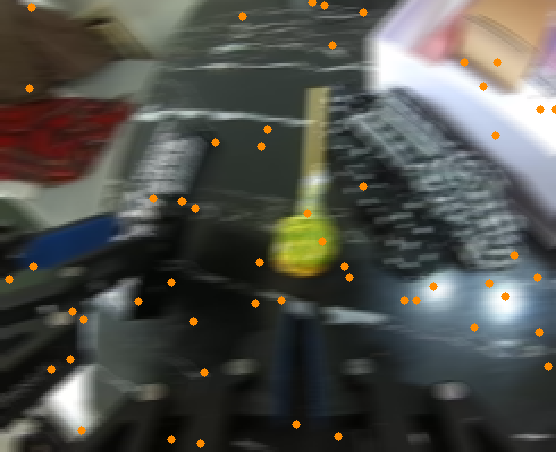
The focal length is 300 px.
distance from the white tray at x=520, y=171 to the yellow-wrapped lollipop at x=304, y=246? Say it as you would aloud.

Ten centimetres

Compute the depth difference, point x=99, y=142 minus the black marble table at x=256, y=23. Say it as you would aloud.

Forty centimetres

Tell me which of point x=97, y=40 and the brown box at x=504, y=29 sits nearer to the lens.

The brown box at x=504, y=29

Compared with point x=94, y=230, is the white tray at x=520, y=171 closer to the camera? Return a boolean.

True

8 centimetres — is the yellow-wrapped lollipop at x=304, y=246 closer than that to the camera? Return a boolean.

False

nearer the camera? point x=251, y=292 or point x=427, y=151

Point x=427, y=151

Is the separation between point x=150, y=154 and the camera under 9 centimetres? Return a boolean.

False

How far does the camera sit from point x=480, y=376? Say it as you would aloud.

Eleven centimetres

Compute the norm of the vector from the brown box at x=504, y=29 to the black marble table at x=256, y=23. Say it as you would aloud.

Seventeen centimetres

